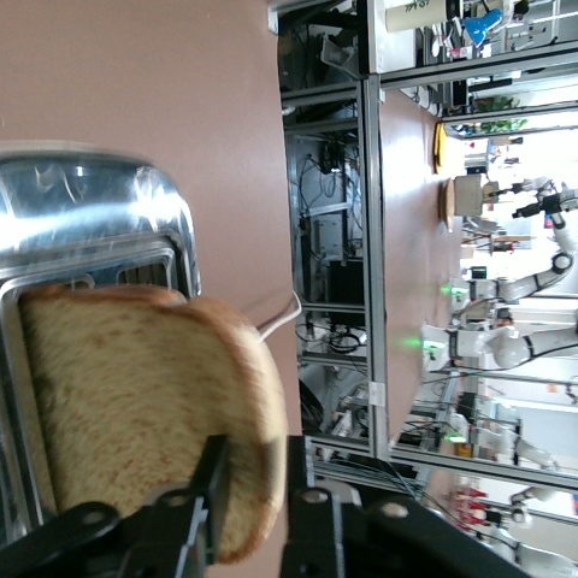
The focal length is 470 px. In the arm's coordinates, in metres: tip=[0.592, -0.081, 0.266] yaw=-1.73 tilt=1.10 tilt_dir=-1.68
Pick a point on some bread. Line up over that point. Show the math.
Bread: at (131, 399)
Going straight down, the gripper lands: left of the image
Gap right in the image ~ -0.012 m (as if seen from straight overhead; perspective puts the point's pixel right of the landing spot)
Gap up in the image ~ 0.020 m
Image right, in the arm's axes = (cos(yaw), sin(yaw)) = (cos(-1.73), sin(-1.73)) = (-0.159, -0.987)
Image up, in the arm's axes = (-sin(yaw), cos(yaw)) = (0.987, -0.159)
Move = gap right * image right + gap up * image up = -0.012 * (-0.159, -0.987) + 0.020 * (0.987, -0.159) = (0.022, 0.009) m
New position = tip + move = (0.592, -0.081) + (0.022, 0.009) = (0.614, -0.072) m
Distance to move = sqrt(0.022**2 + 0.009**2) = 0.024 m
Lined up before the move (within 0.02 m)? 0.024 >= 0.02, so no
